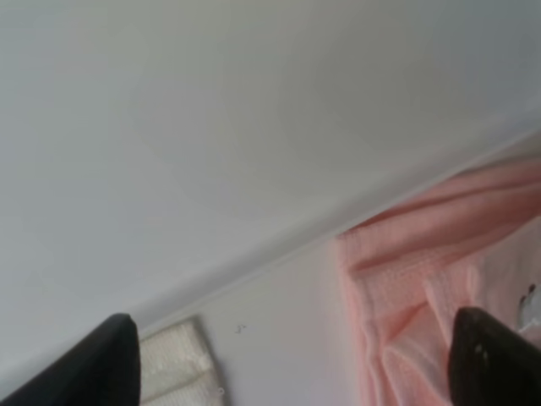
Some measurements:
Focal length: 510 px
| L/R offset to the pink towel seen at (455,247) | 0.076 m to the right |
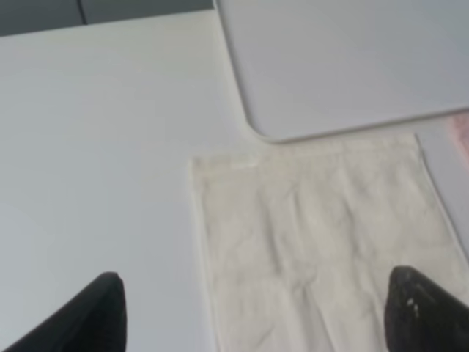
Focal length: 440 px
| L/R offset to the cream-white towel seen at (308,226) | 0.068 m to the right |
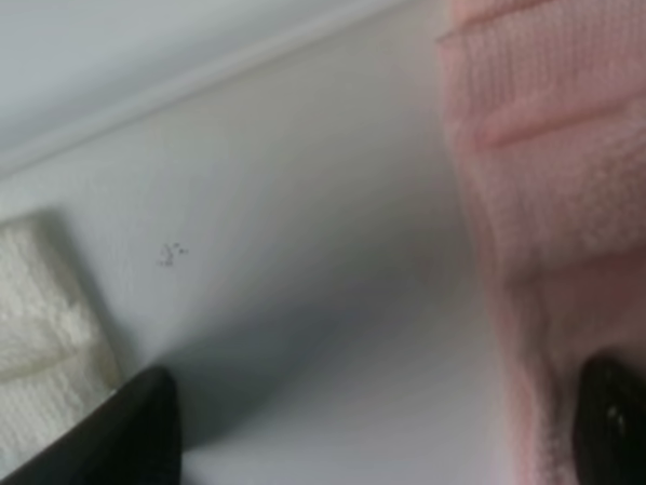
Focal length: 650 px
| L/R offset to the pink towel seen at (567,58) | 0.030 m to the right |
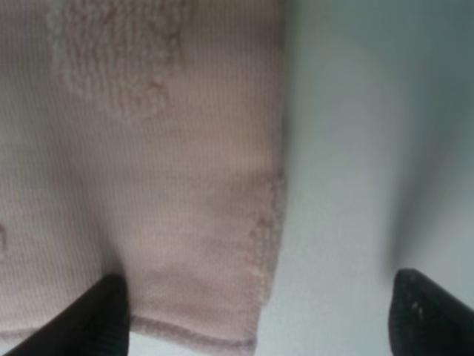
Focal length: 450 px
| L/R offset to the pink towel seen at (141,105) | 0.026 m to the left |
